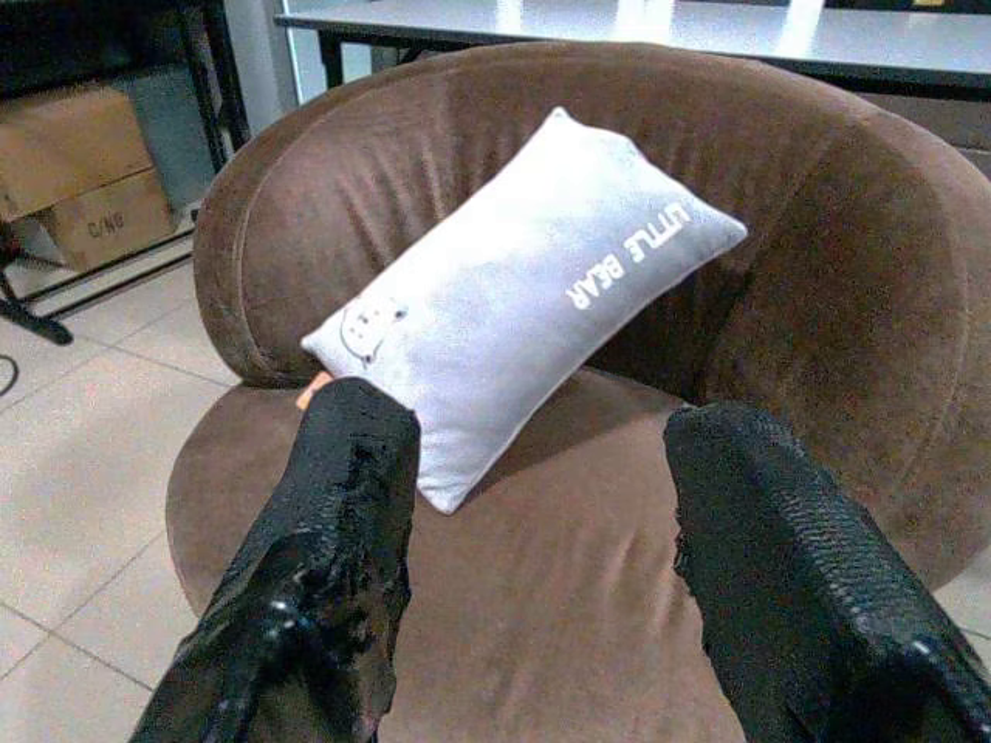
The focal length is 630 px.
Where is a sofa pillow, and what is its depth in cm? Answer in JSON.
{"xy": [511, 293], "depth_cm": 60.8}
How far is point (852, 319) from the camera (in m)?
0.58
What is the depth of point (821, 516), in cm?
6.8
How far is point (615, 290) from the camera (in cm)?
62.2
